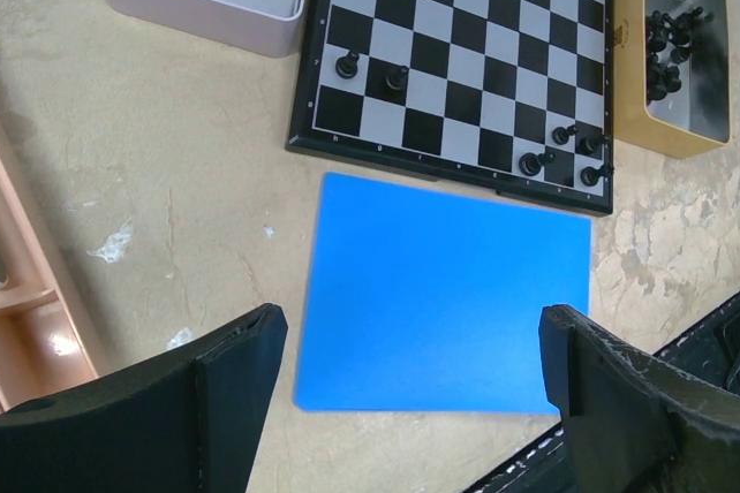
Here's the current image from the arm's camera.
Which is closer to the gripper's fingertips, the blue sheet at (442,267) or the board at (485,19)?
a) the board
b) the blue sheet
=> b) the blue sheet
